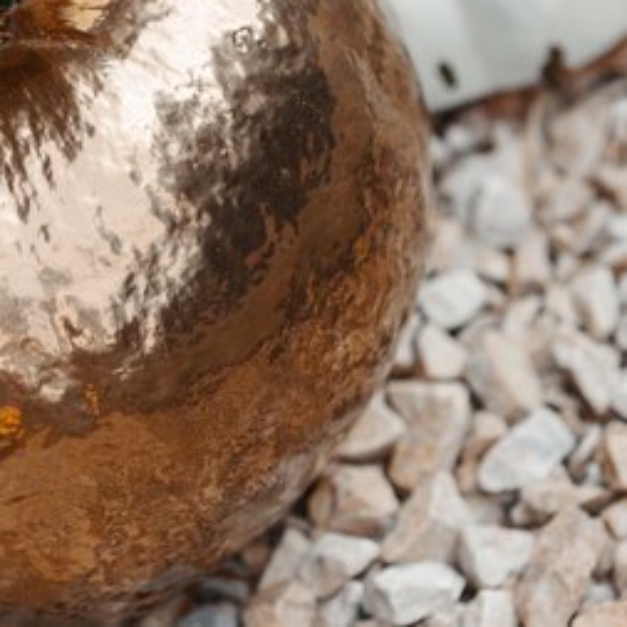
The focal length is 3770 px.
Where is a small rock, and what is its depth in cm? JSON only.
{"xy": [427, 429], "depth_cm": 74.2}
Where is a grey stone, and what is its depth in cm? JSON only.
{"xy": [412, 591], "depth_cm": 71.2}
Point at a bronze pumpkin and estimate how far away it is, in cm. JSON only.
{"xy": [30, 221], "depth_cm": 64.7}
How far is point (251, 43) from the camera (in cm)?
66.8
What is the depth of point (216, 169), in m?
0.656
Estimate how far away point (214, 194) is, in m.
0.655
